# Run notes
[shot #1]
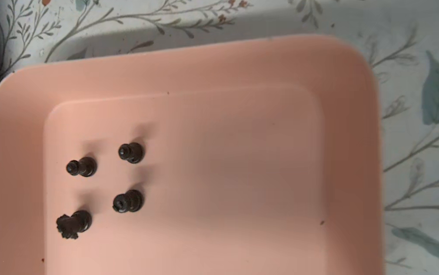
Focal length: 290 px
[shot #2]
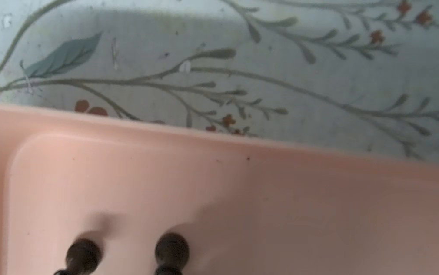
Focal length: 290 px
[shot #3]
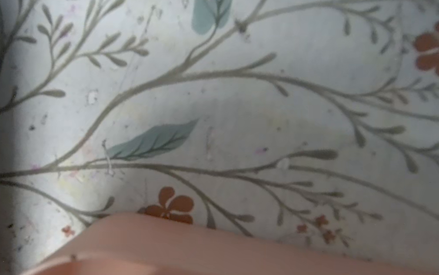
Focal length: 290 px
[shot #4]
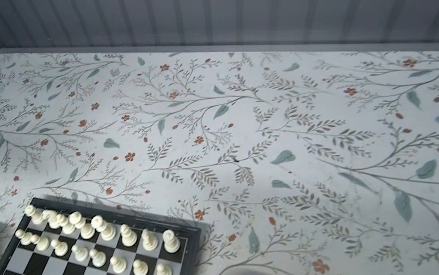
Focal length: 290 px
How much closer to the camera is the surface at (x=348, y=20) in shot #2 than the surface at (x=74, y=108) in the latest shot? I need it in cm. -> 40.2 centimetres
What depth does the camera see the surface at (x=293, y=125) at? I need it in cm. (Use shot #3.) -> 9.7 centimetres
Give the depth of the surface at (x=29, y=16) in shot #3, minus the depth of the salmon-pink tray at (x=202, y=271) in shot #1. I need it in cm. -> -8.6 centimetres
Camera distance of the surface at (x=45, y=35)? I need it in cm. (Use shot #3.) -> 8.1 centimetres
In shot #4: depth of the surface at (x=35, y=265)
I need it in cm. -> 31.1 centimetres
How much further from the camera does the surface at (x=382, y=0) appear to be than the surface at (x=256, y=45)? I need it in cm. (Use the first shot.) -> 4.4 centimetres
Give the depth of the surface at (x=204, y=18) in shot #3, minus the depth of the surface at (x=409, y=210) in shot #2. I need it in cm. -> -2.0 centimetres
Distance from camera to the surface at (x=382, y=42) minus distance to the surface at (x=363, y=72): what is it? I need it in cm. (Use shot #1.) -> 4.3 centimetres
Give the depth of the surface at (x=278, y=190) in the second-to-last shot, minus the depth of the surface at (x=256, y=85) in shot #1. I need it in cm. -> -7.8 centimetres
